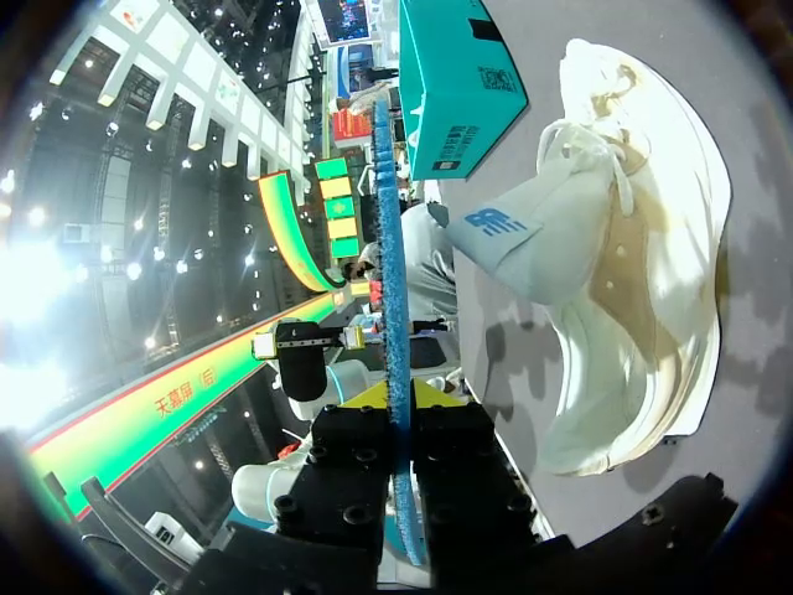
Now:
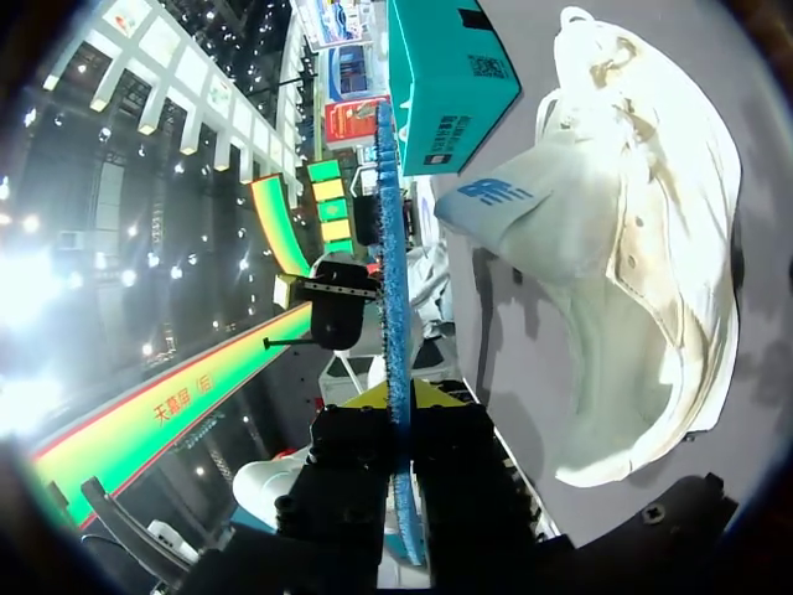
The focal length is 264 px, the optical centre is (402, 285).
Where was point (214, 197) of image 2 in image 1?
[221, 193]
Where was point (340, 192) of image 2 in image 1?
[347, 190]
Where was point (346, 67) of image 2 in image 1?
[355, 65]
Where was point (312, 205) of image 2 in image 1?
[319, 202]
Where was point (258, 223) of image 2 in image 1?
[264, 220]
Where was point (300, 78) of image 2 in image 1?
[309, 76]
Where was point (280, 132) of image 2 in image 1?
[288, 129]
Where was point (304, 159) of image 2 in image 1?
[311, 156]
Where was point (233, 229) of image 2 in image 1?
[239, 225]
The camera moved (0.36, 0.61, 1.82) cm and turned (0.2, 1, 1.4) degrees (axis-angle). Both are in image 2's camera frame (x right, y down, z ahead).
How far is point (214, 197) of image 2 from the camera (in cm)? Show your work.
In image 1: (221, 193)
Lens distortion: too large to triangulate
Depth: about 502.6 cm
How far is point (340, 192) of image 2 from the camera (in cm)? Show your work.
In image 1: (347, 190)
Lens distortion: small
Without the rotation = (347, 190) rotated by (-0.2, -1, -1.4) degrees = (340, 192)
Shift in x = 340 - 340 = 0 px, too small to triangulate
Depth: about 709.9 cm
